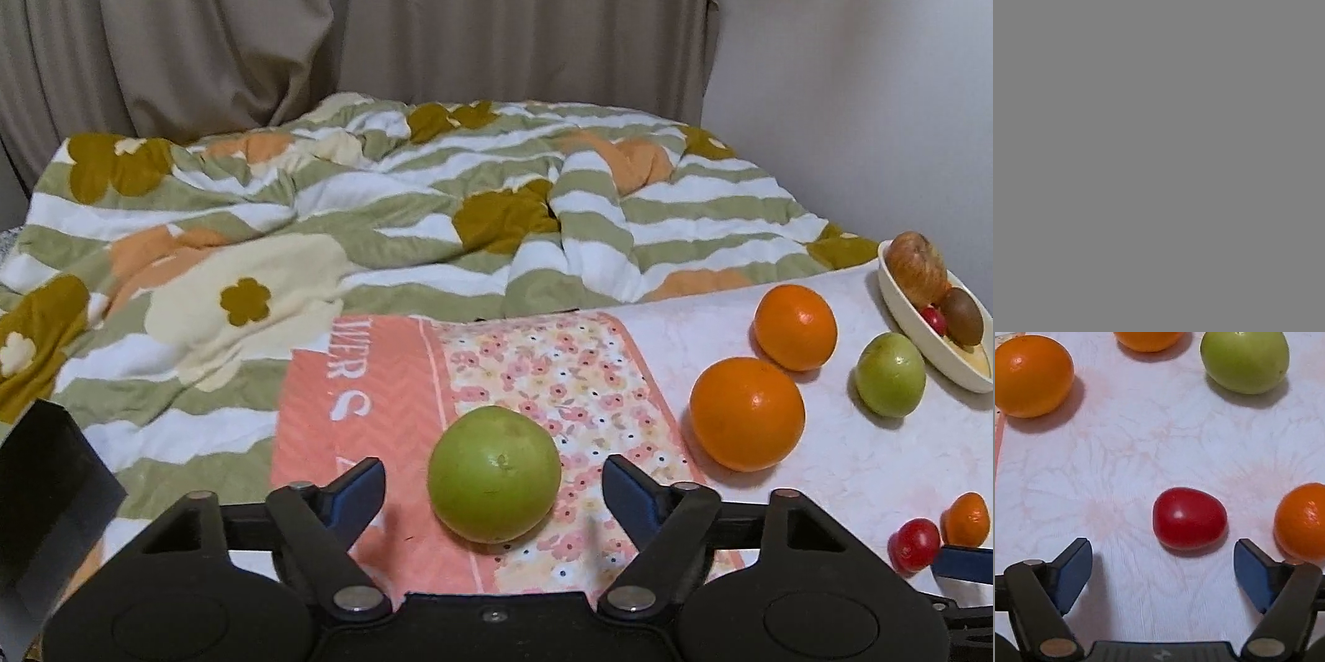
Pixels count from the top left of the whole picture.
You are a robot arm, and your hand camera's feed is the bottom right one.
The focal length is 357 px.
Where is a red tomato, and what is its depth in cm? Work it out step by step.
Location: (1189, 518)
Endpoints: (1152, 519), (1227, 519)
Size in the image = 1227 − 1152 = 75 px
Actual size ≈ 3.5 cm
Depth = focal length × actual size ÷ size in the image = 357 × 3.5 ÷ 75 = 16.7 cm
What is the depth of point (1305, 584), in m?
0.085
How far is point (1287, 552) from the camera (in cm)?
15.5
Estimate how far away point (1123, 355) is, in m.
0.254
